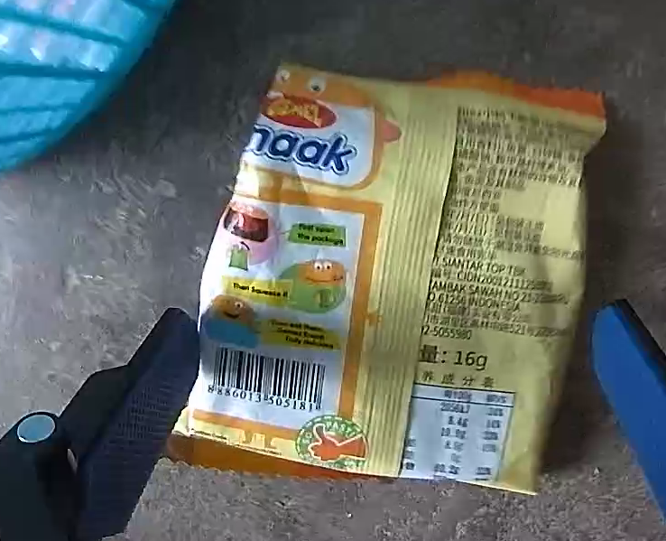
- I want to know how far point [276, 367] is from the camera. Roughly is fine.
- 0.13 meters
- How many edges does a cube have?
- Twelve edges
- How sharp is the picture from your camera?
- Somewhat soft, with small text blurred
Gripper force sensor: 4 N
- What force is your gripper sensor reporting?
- The gripper force sensor reports 4 N.
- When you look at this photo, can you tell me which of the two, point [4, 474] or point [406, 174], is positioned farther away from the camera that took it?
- point [406, 174]
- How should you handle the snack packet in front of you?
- Grip it gently by its sides so the contents aren't crushed.
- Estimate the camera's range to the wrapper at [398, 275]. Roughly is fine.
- 0.12 meters
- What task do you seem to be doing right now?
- Picking up a snack packet
